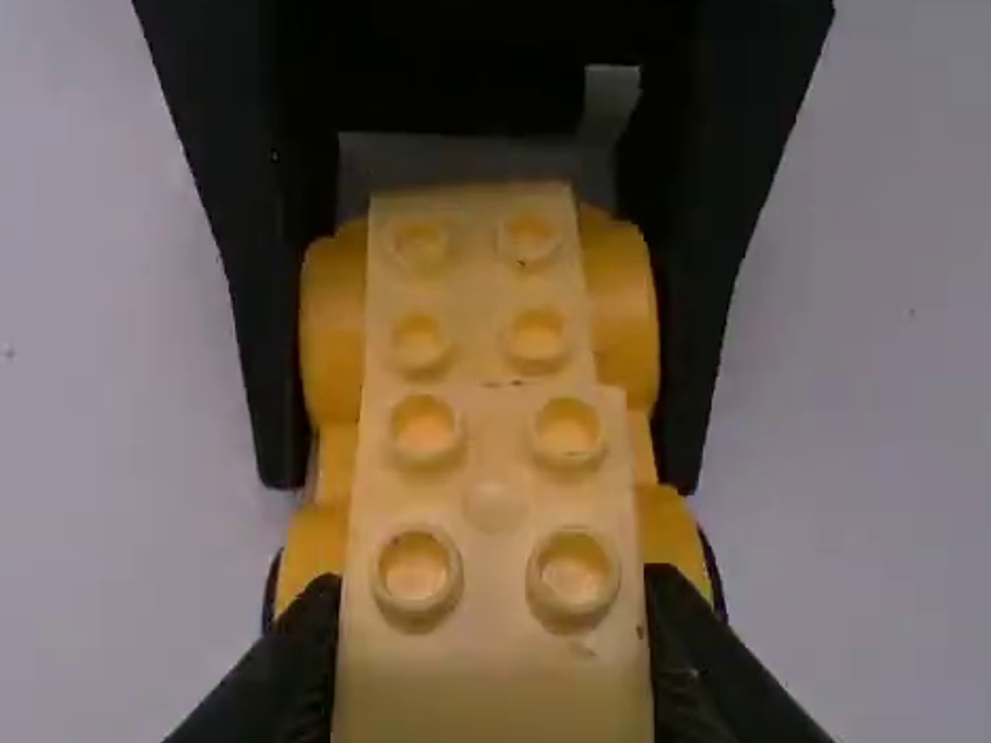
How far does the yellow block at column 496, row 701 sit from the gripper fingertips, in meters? About 0.012 m straight-line.
